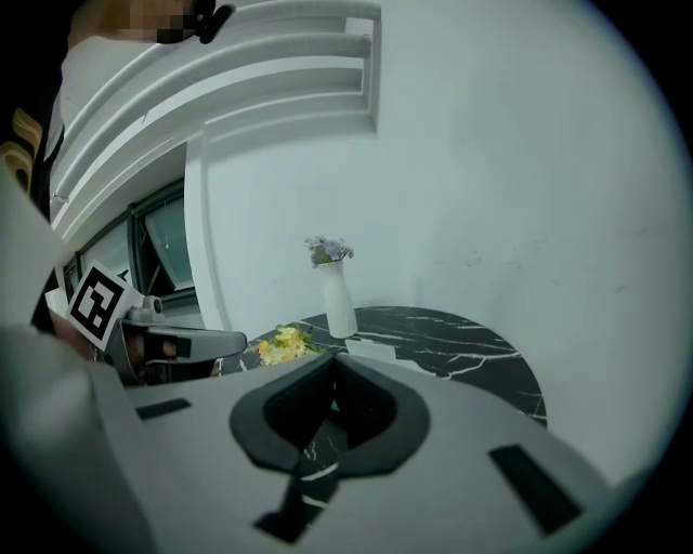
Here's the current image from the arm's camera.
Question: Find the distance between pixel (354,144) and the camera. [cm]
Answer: 70.3 centimeters

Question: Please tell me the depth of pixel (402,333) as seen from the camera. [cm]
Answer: 44.8 centimeters

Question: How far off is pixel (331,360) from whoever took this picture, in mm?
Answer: 102 millimeters

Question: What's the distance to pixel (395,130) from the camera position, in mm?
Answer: 548 millimeters

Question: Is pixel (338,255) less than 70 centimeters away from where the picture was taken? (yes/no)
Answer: yes

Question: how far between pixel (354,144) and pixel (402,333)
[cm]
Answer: 89.7 centimeters

